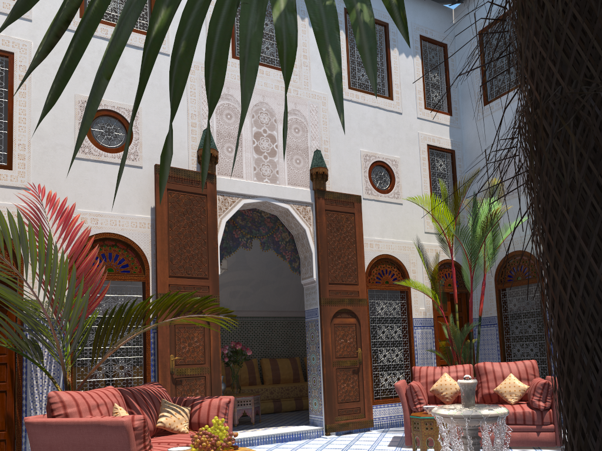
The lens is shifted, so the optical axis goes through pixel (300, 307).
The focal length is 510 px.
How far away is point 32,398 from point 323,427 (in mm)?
2622

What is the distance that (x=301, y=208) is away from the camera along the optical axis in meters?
5.28

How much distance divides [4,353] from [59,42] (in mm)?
2597

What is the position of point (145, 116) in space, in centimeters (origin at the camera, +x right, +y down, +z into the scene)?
(-139, -170, 459)

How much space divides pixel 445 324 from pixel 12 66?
438cm

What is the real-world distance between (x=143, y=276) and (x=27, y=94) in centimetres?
169

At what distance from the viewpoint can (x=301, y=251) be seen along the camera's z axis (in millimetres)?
5461

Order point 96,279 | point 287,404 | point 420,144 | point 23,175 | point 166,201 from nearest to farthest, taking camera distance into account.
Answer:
point 96,279 → point 23,175 → point 166,201 → point 420,144 → point 287,404

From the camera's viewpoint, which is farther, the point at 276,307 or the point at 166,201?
the point at 276,307

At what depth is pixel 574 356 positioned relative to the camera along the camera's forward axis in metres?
0.48

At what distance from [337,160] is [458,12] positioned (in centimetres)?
300

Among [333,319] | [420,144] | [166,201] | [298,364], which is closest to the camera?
[166,201]

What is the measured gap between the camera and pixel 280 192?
5164mm

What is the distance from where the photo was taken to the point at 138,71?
4.60m

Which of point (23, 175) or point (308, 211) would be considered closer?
point (23, 175)

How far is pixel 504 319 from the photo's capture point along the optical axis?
6.10 m

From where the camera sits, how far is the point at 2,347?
3932 mm

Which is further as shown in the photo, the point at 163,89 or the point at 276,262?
the point at 276,262

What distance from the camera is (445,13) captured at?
668 centimetres

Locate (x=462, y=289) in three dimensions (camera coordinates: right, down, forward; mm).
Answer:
(1983, -208, 6305)

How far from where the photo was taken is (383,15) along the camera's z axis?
20.1 ft

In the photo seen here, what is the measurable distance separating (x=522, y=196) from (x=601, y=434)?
5977 millimetres

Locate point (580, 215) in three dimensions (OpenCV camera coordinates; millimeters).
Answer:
(254, -83, 467)
